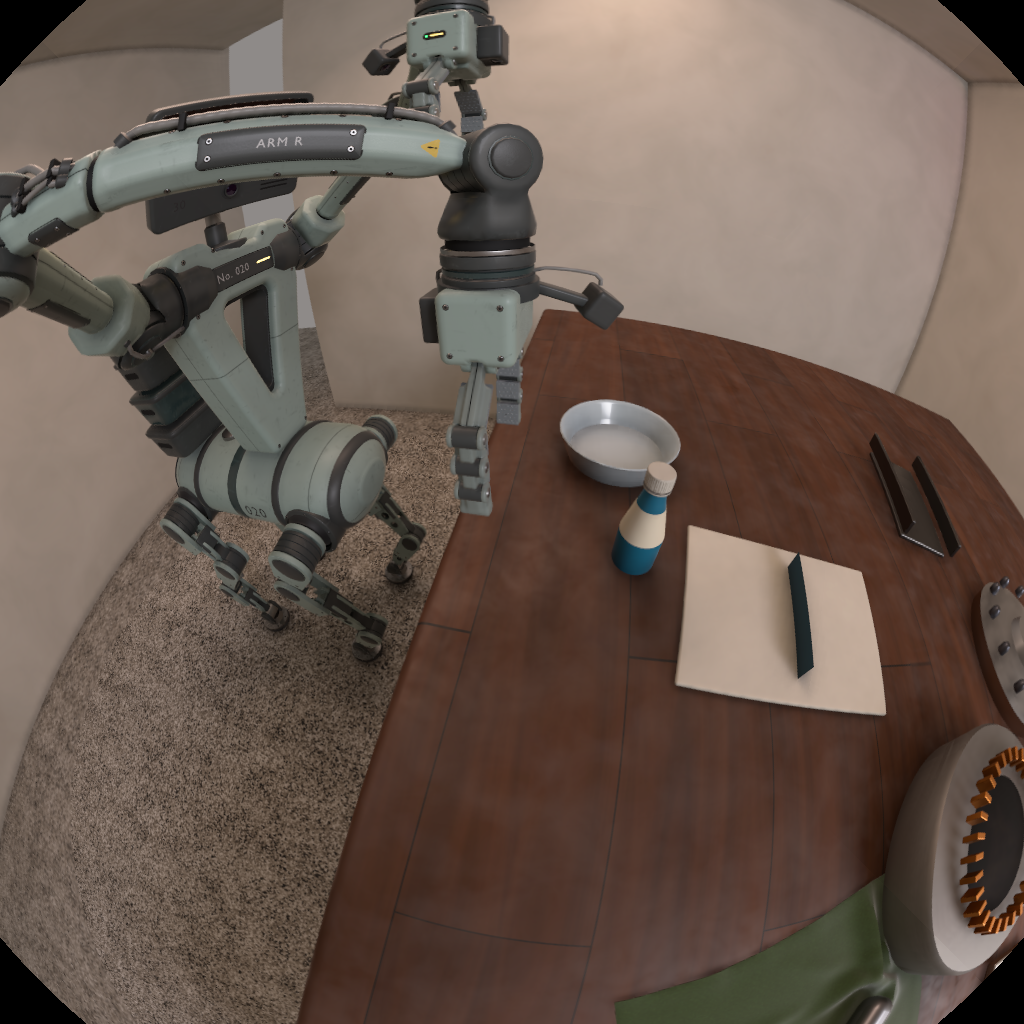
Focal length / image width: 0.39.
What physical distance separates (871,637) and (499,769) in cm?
38.8

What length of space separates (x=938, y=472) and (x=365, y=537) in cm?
168.1

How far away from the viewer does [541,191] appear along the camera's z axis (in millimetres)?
1115

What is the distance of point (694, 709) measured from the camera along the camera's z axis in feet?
0.870

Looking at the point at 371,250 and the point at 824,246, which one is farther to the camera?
the point at 371,250

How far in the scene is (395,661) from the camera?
3.429 feet

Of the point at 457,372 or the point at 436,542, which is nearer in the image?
the point at 436,542

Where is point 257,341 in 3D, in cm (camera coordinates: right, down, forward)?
(-47.6, -31.9, 59.9)

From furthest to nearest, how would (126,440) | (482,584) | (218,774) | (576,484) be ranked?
(126,440), (218,774), (576,484), (482,584)

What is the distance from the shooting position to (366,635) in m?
0.872

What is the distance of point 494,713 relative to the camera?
0.884 feet

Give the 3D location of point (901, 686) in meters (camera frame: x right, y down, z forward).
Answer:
(0.401, 0.180, 0.244)

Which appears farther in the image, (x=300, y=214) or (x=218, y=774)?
(x=218, y=774)

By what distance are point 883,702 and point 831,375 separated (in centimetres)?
88.7

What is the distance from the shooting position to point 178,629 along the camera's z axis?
1.038 meters

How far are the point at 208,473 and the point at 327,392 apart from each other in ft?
5.309

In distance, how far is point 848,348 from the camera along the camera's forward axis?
1199 mm

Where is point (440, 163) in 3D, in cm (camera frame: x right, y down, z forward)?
(-3.9, -19.2, 16.0)

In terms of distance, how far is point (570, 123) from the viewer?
2.962 feet

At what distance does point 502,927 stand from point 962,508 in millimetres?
980

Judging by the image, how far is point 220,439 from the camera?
72.4 centimetres

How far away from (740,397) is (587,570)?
0.494m

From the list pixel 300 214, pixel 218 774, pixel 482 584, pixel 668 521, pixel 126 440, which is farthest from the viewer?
pixel 126 440
